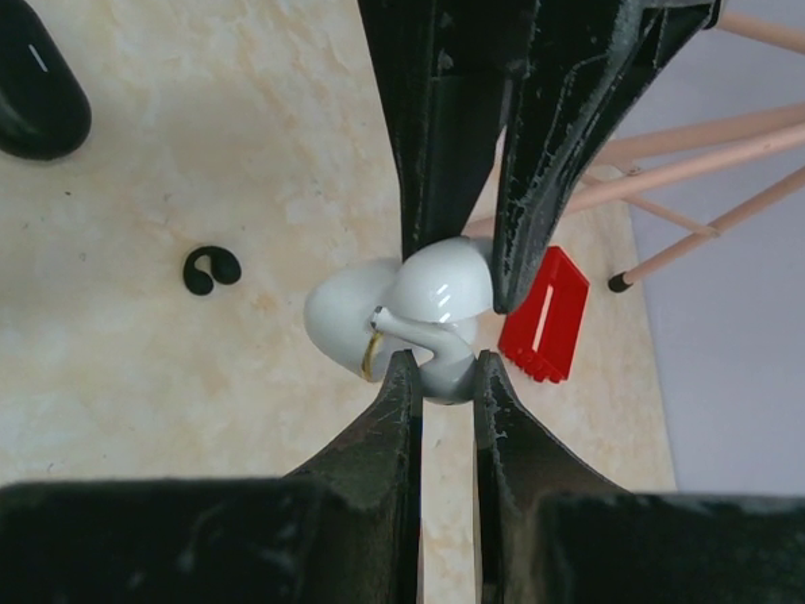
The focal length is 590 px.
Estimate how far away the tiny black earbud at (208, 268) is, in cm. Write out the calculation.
Actual size ≈ 2.5 cm
Endpoints: (184, 279), (235, 257)
Size in pixels = √((235 − 184)² + (279 − 257)²) = 56 px
Distance = focal length × actual size / size in pixels = 590 × 2.5 / 56 = 26.3 cm
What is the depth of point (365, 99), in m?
0.376
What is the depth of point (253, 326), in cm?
30.6
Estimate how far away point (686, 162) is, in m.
0.366
